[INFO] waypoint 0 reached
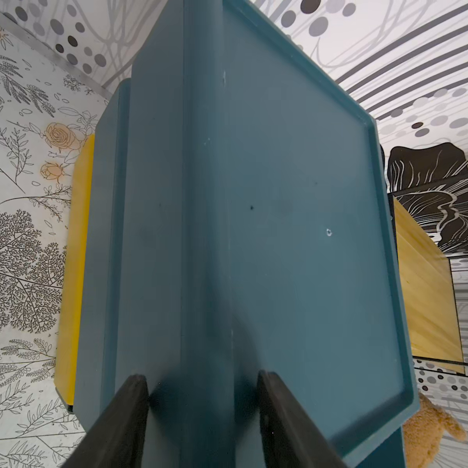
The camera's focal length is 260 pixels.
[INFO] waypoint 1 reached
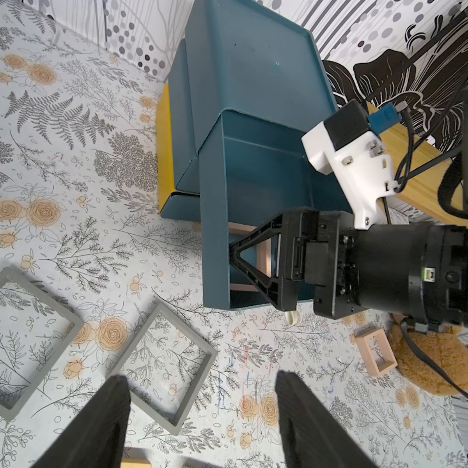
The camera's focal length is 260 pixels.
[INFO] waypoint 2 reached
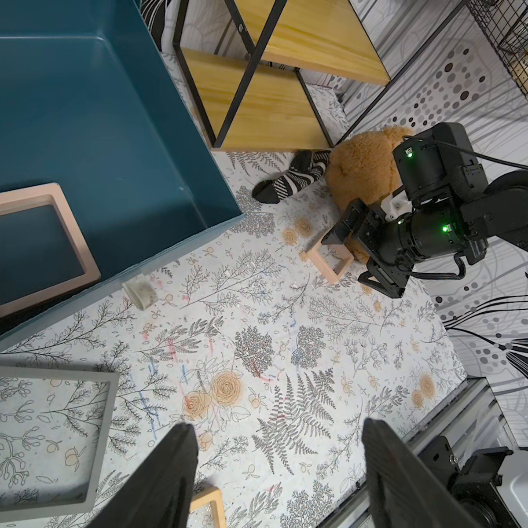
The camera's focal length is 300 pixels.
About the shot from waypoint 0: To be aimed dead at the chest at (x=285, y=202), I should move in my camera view up.
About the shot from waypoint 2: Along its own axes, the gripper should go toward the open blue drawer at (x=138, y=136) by 116 millimeters left and 65 millimeters up.
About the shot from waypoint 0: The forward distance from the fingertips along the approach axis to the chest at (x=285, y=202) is 66 millimeters.
